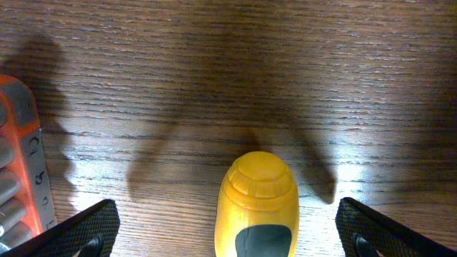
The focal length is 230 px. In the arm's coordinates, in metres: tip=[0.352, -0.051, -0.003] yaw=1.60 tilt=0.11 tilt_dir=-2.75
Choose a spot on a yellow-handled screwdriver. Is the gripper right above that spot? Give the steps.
Yellow-handled screwdriver: at (257, 208)
Spot straight below the gripper: (227, 210)
Offset right in the image: about 0.011 m
Offset up in the image: about 0.019 m
Image right, in the arm's axes = (cos(yaw), sin(yaw)) = (cos(1.60), sin(1.60)) = (-0.029, 1.000)
Image up, in the arm's axes = (-sin(yaw), cos(yaw)) = (-1.000, -0.029)
Move = offset right * image right + offset up * image up = 0.011 * (-0.029, 1.000) + 0.019 * (-1.000, -0.029) = (-0.019, 0.010) m
Goal = tip + move = (0.352, -0.051) + (-0.019, 0.010) = (0.333, -0.041) m
Distance to move = sqrt((-0.019)^2 + 0.010^2) = 0.021 m
Lined up (within 0.02 m)? 0.021 >= 0.02, so no
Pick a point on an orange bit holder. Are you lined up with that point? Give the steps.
Orange bit holder: at (18, 164)
Spot straight below the gripper: (227, 210)
Offset right in the image: about -0.077 m
Offset up in the image: about 0.021 m
Image right, in the arm's axes = (cos(yaw), sin(yaw)) = (cos(1.60), sin(1.60)) = (-0.029, 1.000)
Image up, in the arm's axes = (-sin(yaw), cos(yaw)) = (-1.000, -0.029)
Move = offset right * image right + offset up * image up = -0.077 * (-0.029, 1.000) + 0.021 * (-1.000, -0.029) = (-0.019, -0.078) m
Goal = tip + move = (0.352, -0.051) + (-0.019, -0.078) = (0.333, -0.129) m
Distance to move = sqrt((-0.019)^2 + (-0.078)^2) = 0.080 m
Lined up (within 0.02 m)? 0.080 >= 0.02, so no
